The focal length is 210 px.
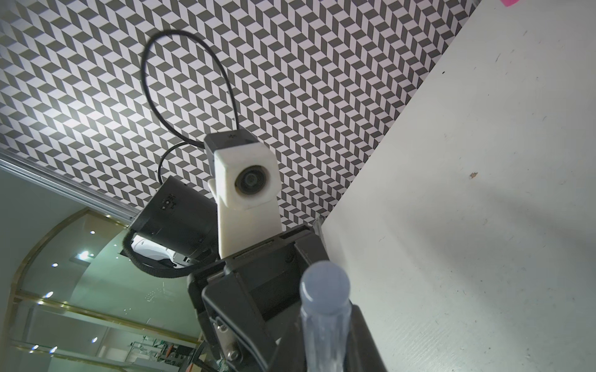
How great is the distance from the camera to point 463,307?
0.752ft

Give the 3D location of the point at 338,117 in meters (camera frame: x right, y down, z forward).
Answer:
(0.078, -0.192, 0.568)

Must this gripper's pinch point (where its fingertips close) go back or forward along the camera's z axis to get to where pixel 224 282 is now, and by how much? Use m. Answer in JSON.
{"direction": "forward", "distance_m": 0.038}

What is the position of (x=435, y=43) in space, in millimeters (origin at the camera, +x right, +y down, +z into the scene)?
(313, -352, 524)

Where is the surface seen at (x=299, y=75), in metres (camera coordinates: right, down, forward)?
(-0.028, -0.272, 0.516)

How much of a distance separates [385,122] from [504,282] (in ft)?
1.523

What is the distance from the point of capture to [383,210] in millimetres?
412

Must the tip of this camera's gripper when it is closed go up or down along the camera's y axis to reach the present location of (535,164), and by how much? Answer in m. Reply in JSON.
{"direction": "up", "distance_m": 0.082}

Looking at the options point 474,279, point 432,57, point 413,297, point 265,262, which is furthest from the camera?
point 432,57

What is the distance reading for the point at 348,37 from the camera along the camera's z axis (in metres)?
0.499

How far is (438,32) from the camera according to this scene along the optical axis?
20.27 inches

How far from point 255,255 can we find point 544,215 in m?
0.283

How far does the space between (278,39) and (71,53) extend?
44.0cm

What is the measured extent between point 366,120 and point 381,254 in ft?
1.190

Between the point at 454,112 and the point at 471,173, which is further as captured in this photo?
the point at 454,112

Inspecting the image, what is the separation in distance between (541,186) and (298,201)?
0.513 m

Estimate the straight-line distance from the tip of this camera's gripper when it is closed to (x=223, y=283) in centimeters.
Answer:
7.1

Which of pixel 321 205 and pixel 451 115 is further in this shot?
pixel 321 205

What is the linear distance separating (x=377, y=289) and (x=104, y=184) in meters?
0.714

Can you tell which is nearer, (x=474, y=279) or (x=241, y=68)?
(x=474, y=279)

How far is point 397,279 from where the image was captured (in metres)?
0.314

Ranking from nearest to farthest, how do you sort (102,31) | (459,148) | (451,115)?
(459,148)
(451,115)
(102,31)

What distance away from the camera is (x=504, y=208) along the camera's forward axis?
24.3cm

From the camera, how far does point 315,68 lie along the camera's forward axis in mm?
513

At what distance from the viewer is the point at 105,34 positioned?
437 mm

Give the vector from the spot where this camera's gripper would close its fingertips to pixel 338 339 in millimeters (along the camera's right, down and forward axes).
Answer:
(4, -5, -25)

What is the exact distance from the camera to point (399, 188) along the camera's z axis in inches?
15.88
